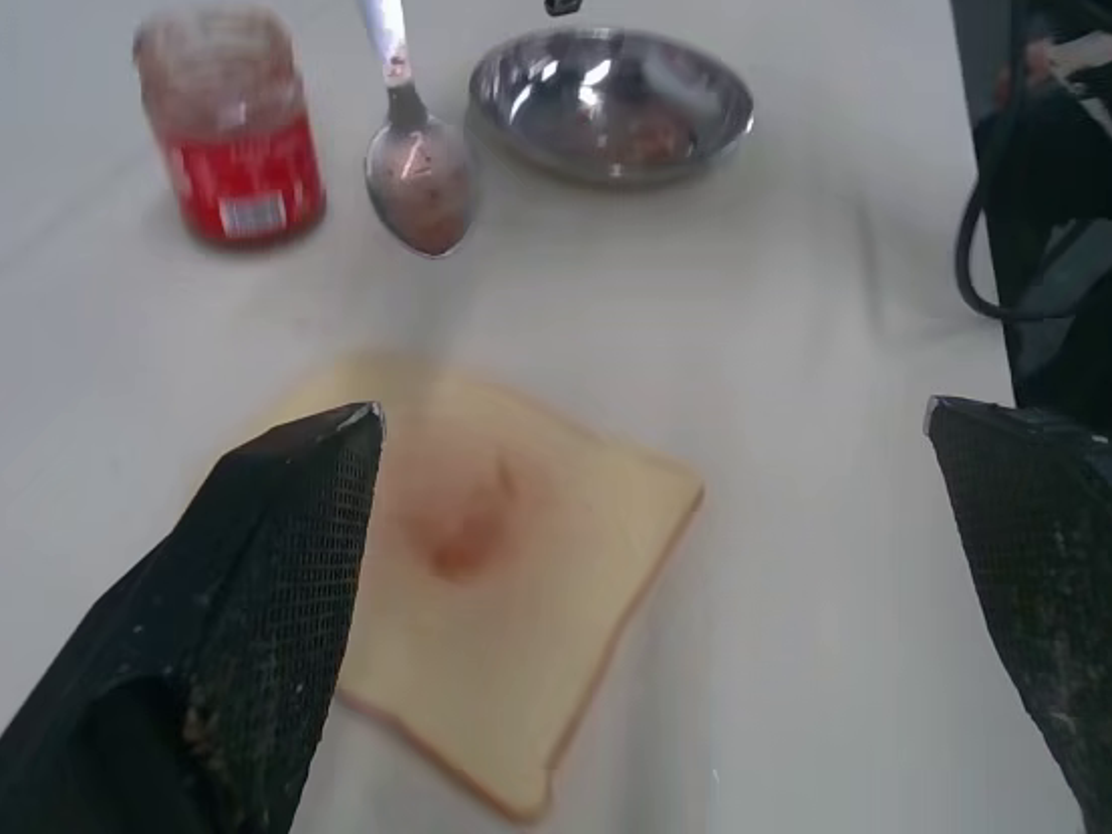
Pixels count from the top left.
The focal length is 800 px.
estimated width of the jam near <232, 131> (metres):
0.055
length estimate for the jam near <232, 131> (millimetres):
89
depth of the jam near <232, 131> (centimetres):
29.1
